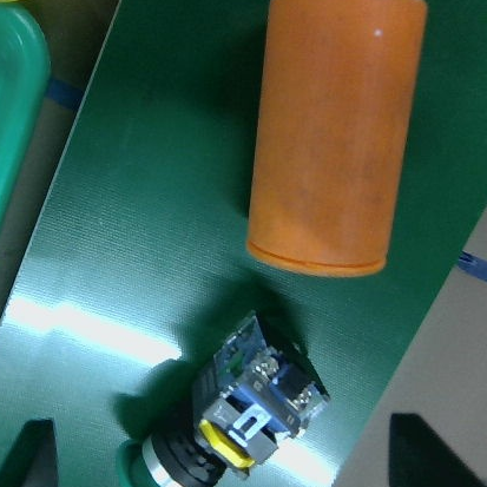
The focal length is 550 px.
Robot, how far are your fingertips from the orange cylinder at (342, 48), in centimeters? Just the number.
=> 11.2
